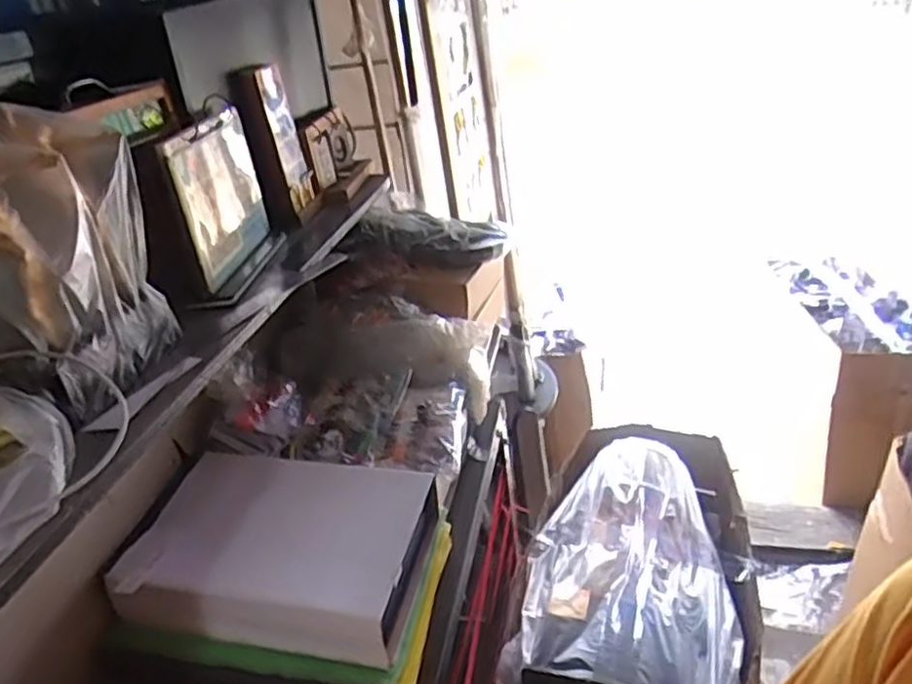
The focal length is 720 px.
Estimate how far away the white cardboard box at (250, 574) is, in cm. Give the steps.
Endpoints: (103, 576), (401, 631)
Real size: about 32.1 cm
Size in pixels = sqrt((401 - 103)^2 + (631 - 576)^2) = 303 px
Distance = focal length * real size / size in pixels = 720 * 32.1 / 303 = 76.3 cm
